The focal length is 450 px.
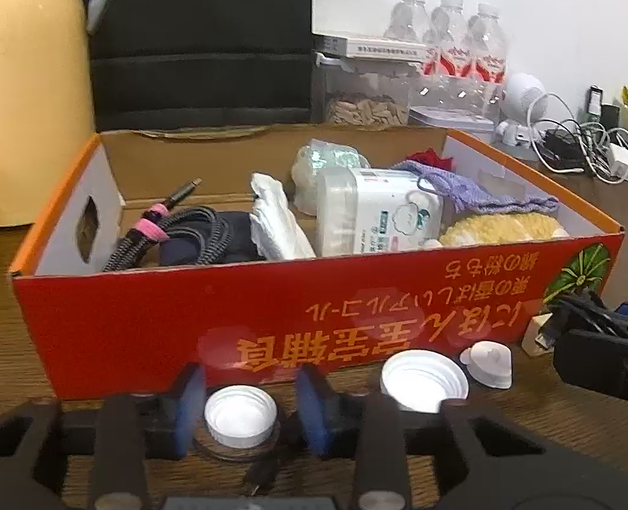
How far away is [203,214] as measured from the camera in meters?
0.250

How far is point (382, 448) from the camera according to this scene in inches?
3.06

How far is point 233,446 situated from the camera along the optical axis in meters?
0.169

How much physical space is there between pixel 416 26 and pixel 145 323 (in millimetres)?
560

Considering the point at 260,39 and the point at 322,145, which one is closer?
the point at 322,145

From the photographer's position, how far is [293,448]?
174 millimetres

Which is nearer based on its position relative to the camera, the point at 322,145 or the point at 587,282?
the point at 587,282

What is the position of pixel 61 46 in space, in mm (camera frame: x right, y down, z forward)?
(-201, -175, 297)

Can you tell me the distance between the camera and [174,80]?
44.8cm

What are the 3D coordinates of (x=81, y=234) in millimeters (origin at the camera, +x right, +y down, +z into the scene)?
(-141, -13, 247)

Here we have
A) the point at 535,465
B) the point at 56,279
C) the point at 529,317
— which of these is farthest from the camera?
the point at 529,317

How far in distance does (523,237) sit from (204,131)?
0.258 meters

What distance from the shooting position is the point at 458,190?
25.7 cm

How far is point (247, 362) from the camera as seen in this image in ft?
0.628

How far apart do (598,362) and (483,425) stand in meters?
0.071

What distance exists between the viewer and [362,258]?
0.177 meters

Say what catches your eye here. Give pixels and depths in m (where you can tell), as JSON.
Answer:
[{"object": "wider white lid", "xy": [424, 382], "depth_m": 0.195}, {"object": "small white bottle cap", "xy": [240, 418], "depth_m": 0.175}, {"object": "cable", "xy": [577, 310]}]

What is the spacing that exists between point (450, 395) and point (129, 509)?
0.162 m
